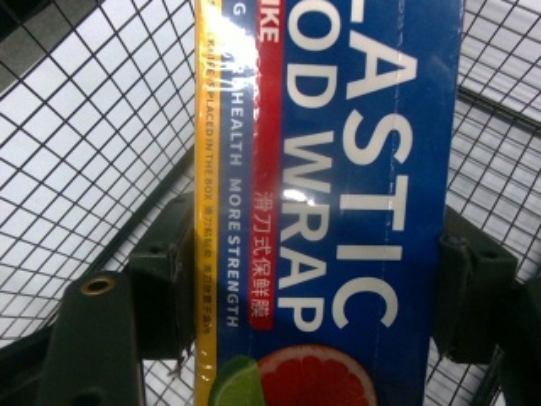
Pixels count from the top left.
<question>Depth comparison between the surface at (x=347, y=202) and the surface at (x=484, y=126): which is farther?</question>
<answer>The surface at (x=484, y=126)</answer>
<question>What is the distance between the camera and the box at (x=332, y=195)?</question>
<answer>Approximately 0.069 metres</answer>
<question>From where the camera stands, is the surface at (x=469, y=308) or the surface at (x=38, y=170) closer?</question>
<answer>The surface at (x=469, y=308)</answer>
